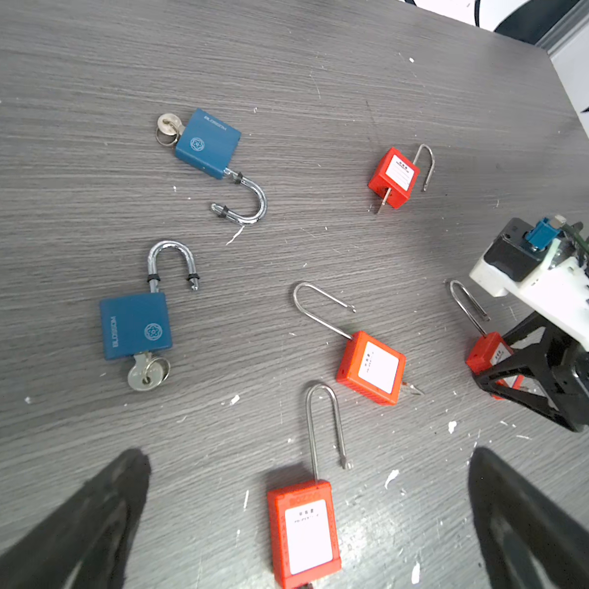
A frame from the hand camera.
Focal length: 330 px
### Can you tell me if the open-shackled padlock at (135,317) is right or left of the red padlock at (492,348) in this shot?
left

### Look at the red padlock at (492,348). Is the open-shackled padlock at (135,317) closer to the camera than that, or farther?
closer

